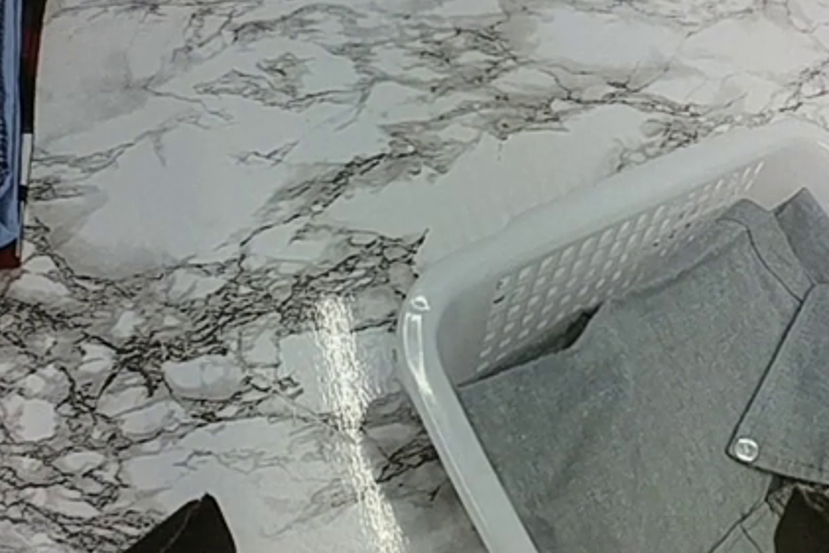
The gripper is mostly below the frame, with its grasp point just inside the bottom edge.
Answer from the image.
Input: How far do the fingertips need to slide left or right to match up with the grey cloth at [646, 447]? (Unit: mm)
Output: right 58
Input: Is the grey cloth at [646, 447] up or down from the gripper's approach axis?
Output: down
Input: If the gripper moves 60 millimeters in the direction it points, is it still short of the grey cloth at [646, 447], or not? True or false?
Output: true
